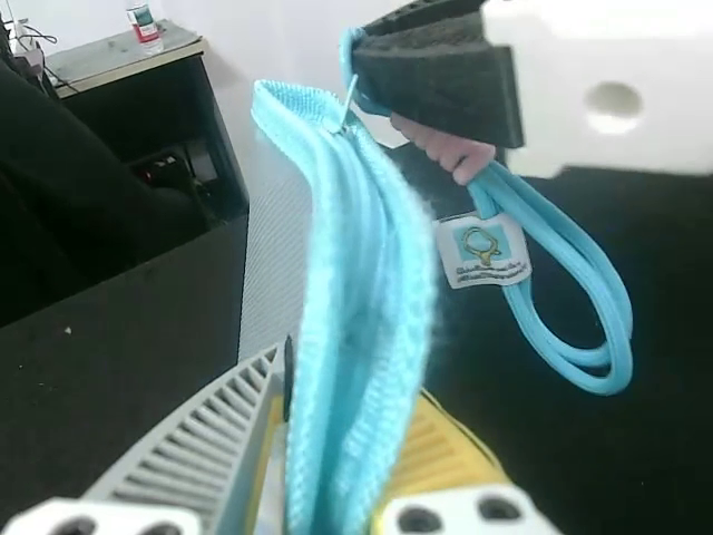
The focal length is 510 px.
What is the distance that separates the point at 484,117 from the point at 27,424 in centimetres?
31.4

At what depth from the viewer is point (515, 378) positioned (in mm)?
262

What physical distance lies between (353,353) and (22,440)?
28.4 centimetres

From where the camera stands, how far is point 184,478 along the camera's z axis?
7.5 cm

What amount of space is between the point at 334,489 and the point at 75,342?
0.31m

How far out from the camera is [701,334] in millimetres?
260

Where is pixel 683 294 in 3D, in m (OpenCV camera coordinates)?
(0.186, 0.019, 0.279)

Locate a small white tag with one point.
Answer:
(480, 250)

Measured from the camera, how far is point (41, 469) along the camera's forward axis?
0.27 meters

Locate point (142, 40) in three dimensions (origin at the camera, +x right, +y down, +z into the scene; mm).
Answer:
(-571, -622, 1439)

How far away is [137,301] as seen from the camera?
356 millimetres

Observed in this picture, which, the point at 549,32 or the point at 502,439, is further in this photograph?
the point at 502,439

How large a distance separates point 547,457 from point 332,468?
0.18 metres

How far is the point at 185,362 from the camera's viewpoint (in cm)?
30.9

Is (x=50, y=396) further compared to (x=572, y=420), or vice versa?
(x=50, y=396)

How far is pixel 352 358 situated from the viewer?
92 mm

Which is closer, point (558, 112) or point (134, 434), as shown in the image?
point (558, 112)

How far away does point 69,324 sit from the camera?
0.35 meters
